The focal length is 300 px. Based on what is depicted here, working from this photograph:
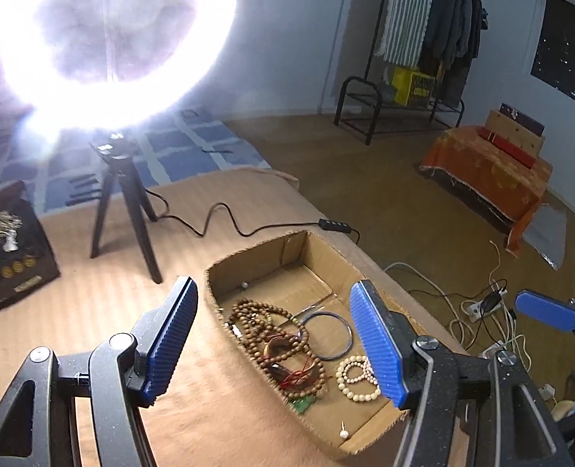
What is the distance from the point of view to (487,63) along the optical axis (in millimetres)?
2071

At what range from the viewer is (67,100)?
8.52 inches

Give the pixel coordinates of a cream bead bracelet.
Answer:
(355, 377)

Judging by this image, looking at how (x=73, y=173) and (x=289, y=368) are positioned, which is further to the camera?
(x=73, y=173)

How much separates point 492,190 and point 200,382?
1560 millimetres

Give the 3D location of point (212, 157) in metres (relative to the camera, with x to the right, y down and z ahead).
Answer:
(-0.182, -0.185, 0.688)

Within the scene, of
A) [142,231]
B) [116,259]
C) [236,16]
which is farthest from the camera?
[236,16]

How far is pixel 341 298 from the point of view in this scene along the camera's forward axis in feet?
1.319

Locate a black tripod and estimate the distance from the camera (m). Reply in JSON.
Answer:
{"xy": [136, 213], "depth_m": 0.344}

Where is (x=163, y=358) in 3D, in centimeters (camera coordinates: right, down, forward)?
(-3.6, 3.8, 7.6)

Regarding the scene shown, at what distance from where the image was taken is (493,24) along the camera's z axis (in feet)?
5.943

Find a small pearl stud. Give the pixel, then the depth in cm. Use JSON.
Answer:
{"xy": [344, 433], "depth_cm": 25.9}

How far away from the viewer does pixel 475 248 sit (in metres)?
1.122

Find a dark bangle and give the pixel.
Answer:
(345, 334)

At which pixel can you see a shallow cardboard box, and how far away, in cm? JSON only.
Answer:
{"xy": [319, 241], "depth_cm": 40.8}

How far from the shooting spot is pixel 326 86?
198.5 cm

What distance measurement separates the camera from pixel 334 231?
0.543 m

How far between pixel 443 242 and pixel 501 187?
1.705ft

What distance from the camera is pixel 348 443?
248 mm

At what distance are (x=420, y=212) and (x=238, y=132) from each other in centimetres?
108.3

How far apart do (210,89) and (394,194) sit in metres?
1.191

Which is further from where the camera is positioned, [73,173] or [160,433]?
[73,173]
